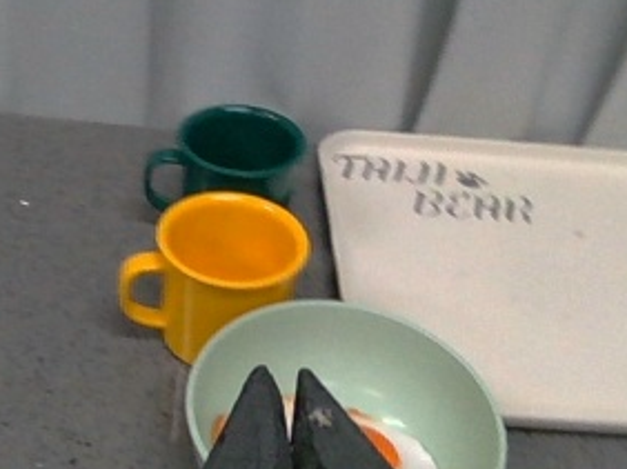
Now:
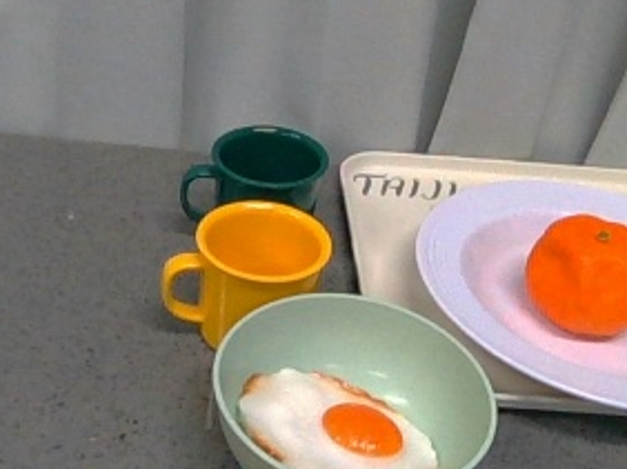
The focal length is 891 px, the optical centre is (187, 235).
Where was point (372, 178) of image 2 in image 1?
[354, 160]
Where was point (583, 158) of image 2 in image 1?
[582, 135]
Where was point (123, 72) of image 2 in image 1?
[83, 42]
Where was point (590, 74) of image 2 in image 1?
[591, 48]
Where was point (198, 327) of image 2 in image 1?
[161, 333]
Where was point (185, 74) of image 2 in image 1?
[151, 45]
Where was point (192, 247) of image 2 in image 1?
[153, 246]
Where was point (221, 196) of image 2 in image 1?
[188, 184]
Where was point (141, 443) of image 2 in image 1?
out of view
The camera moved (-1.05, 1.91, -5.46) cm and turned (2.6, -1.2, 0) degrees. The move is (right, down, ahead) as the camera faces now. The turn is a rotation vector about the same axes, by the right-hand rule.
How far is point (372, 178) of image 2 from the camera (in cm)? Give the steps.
Same point in image 1: (354, 160)
Lens distortion: small
With the camera's turn undone = (354, 160) rotated by (-2.6, 1.2, 0) degrees = (373, 200)
Disparity in y = 200 - 178 = 22 px
Pixels from centre = 200 - 235 = -35 px
Depth = (focal length · move down - pixels from centre · move ahead) / disparity = (891 · 1.91 - (-35) · (-5.46)) / 22 = (1701.81 - 191.1) / 22 = 1510.71 / 22 = 68.7 cm
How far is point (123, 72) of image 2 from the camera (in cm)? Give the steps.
Same point in image 1: (83, 42)
Lens distortion: small
With the camera's turn undone = (83, 42) rotated by (-2.6, 1.2, 0) degrees = (103, 84)
Disparity in x = 103 - 123 = -20 px
Pixels from centre = 103 - 187 = -84 px
Depth = (focal length · move right - pixels from centre · move ahead) / disparity = (891 · (-1.05) - (-84) · (-5.46)) / (-20) = (-935.55 - 458.64) / (-20) = -1394.19 / (-20) = 69.7 cm
